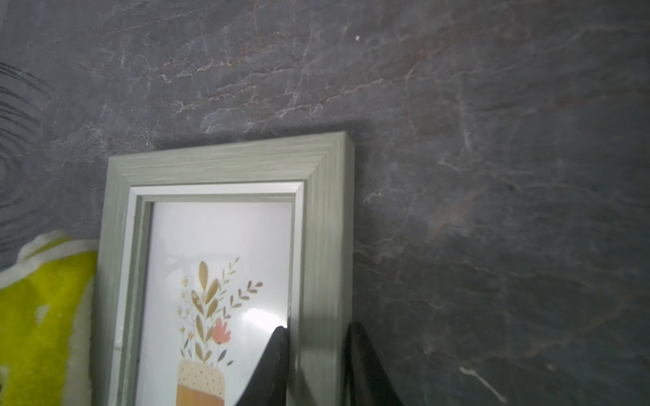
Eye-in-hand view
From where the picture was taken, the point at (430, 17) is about 9.8cm away.
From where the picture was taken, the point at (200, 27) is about 15.2cm away.
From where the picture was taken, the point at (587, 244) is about 7.3cm away.
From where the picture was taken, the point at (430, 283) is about 8.9cm away.
